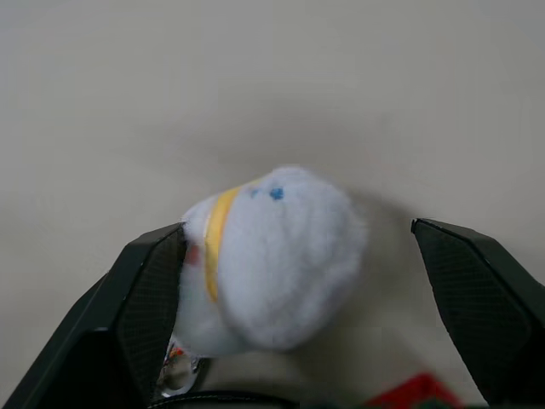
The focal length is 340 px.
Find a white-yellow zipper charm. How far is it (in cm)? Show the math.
Position in the image: (273, 255)
Opposite edges: (265, 350), (280, 168)
Span in pixels = sqrt((280 - 265)**2 + (350 - 168)**2) = 183 px
True span ~ 5.0 cm
Depth = focal length * true span / span in pixels = 340 * 5.0 / 183 = 9.3 cm
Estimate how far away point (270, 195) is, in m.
0.094
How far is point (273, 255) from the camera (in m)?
0.089
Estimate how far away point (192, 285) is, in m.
0.088
